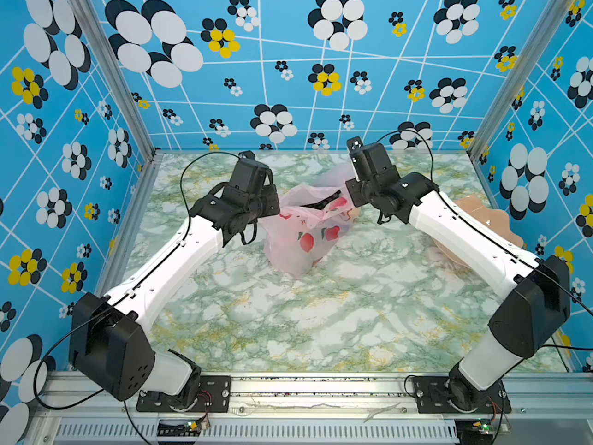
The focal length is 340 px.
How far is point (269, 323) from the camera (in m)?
0.85
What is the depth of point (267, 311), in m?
0.87
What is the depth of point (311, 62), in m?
1.00
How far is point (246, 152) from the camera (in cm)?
73.7
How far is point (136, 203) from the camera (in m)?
1.14
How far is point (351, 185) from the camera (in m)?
0.76
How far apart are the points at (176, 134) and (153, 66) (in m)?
0.28
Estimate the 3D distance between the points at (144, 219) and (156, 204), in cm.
6.0
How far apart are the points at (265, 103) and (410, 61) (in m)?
0.46
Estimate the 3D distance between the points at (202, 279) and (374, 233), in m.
0.51
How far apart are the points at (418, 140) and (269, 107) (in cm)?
55.8
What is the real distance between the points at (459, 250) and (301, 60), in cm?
70.0
